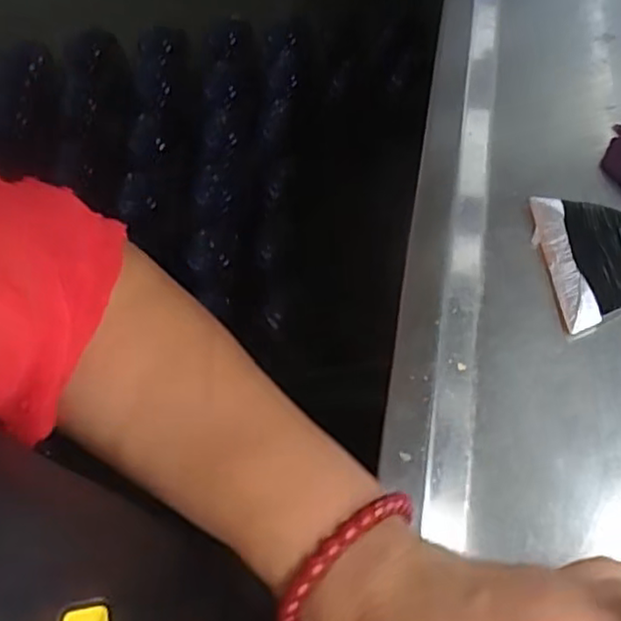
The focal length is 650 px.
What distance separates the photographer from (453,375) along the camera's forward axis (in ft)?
1.127

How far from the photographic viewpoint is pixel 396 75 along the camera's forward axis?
37.77 inches

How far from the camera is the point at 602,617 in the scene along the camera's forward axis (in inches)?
8.76

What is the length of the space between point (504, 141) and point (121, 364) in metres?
0.448

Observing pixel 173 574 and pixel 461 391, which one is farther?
pixel 461 391

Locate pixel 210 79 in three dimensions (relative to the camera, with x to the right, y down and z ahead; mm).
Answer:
(-156, -371, 1044)

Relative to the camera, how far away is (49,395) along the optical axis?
0.304 metres

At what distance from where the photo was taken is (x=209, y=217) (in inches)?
37.46

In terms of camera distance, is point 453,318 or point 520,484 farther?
point 453,318

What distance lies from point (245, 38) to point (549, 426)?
963mm

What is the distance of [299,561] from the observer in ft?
0.848

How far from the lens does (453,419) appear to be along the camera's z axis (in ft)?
1.098

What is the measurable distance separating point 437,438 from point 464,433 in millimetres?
14

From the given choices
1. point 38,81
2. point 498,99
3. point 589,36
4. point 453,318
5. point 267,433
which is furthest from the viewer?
point 38,81

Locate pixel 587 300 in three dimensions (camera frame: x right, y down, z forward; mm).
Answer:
(154, -4, 345)

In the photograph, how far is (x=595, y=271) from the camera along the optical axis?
1.144 feet

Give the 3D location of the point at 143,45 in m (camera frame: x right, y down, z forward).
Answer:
(-0.281, -0.459, 1.135)

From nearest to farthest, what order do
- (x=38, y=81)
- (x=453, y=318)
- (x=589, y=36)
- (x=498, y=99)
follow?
(x=453, y=318)
(x=589, y=36)
(x=498, y=99)
(x=38, y=81)

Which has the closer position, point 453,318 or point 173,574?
point 173,574

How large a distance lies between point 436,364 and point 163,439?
0.132 metres

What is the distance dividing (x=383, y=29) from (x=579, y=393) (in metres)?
0.789

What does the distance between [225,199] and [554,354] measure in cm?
68.5

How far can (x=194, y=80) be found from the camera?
3.563 ft
